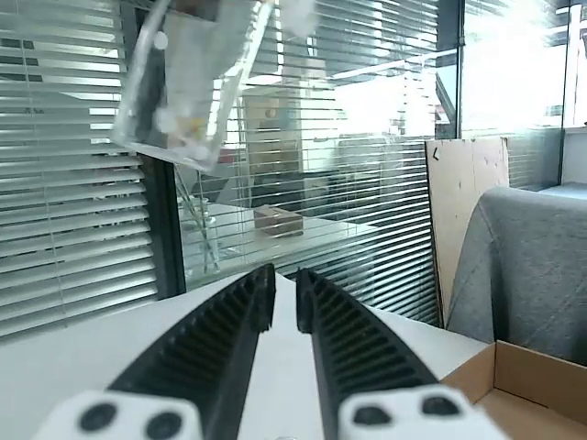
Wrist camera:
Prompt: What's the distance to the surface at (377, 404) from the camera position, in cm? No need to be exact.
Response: About 8 cm.

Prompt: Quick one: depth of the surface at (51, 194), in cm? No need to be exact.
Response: About 70 cm.

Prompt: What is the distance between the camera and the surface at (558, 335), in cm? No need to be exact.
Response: About 53 cm.

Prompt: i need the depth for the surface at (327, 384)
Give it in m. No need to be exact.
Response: About 0.09 m.

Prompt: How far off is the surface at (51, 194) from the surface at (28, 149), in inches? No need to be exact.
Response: About 3 in.

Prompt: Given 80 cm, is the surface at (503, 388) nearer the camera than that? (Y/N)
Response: Y.

